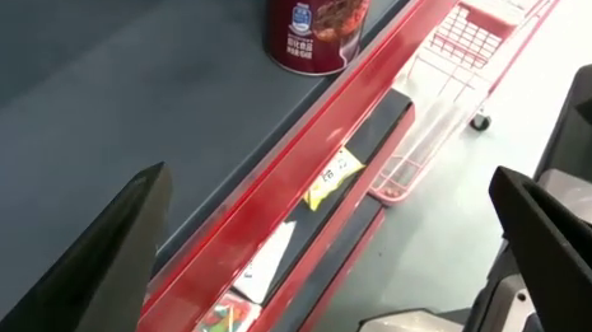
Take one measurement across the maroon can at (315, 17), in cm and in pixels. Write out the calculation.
Actual size ≈ 6.0 cm
Edge pixels: (267, 15), (362, 19)
Size in pixels = √((362 - 267)² + (19 - 15)²) = 95 px
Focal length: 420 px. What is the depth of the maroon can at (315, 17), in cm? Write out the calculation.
Depth = focal length × actual size / size in pixels = 420 × 6.0 / 95 = 26.5 cm
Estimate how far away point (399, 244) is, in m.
1.29
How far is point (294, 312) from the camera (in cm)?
102.8
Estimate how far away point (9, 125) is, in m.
0.24
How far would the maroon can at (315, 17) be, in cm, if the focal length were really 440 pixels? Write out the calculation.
Depth = focal length × actual size / size in pixels = 440 × 6.0 / 95 = 27.8 cm
